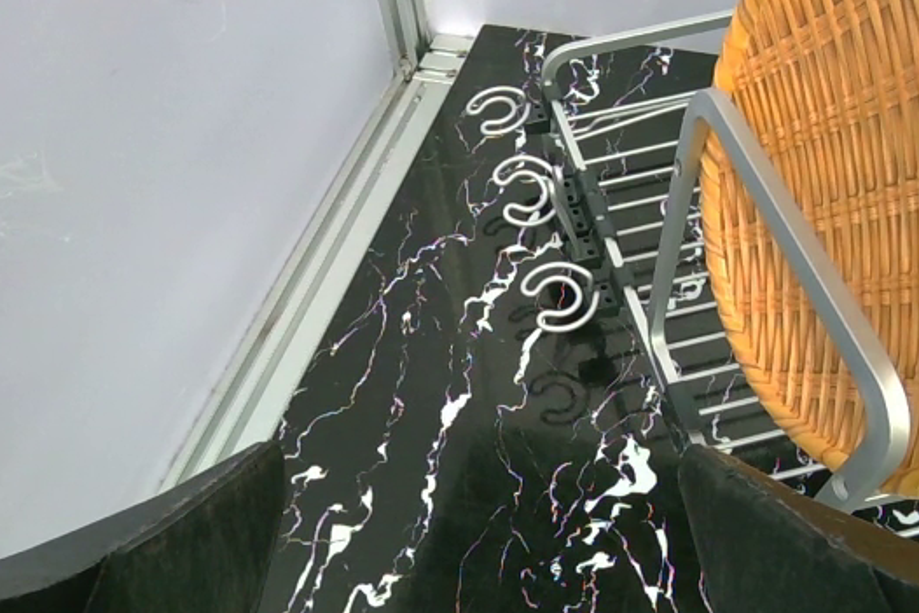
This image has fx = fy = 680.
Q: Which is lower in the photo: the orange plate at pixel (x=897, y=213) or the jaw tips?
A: The jaw tips.
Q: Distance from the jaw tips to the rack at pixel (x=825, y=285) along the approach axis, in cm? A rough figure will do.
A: 6 centimetres.
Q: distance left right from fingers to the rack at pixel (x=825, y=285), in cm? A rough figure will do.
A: Right by 9 centimetres.
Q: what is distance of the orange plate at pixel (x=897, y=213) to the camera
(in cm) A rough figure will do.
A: 19 centimetres.
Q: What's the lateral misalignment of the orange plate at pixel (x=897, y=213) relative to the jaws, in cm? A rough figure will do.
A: Right by 12 centimetres.
